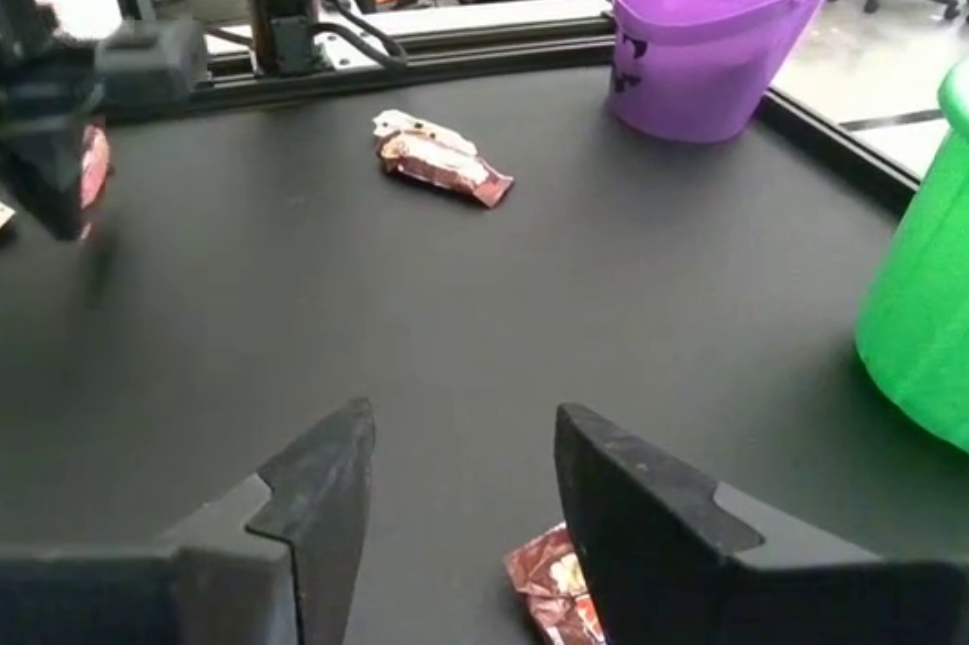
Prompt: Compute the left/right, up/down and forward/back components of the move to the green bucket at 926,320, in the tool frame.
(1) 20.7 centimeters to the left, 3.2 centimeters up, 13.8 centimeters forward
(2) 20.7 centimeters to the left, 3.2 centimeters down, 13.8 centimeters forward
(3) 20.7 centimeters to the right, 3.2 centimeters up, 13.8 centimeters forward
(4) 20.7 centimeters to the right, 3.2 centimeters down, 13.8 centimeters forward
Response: 4

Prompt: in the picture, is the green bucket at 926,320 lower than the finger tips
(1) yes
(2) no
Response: 2

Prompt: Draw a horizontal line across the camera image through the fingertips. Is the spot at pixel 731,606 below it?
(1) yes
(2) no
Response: 1

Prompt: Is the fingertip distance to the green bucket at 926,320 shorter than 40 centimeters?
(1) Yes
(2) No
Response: 1

